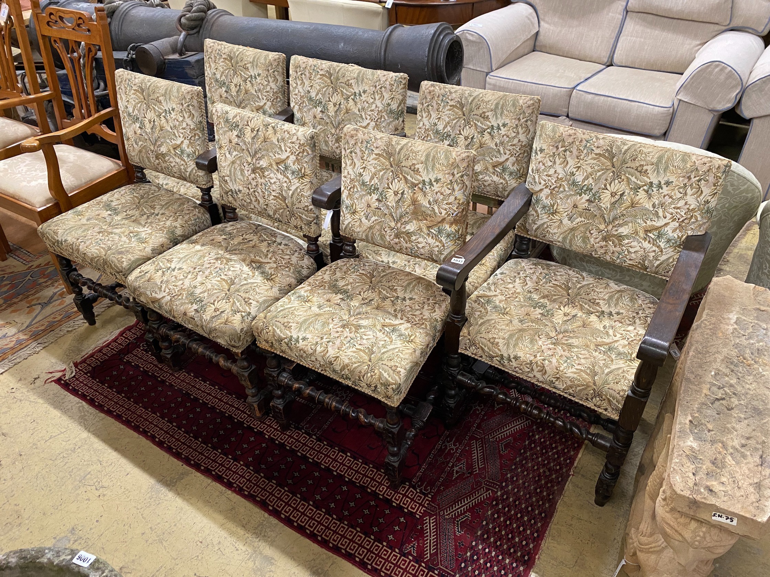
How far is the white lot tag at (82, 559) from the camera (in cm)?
98.8
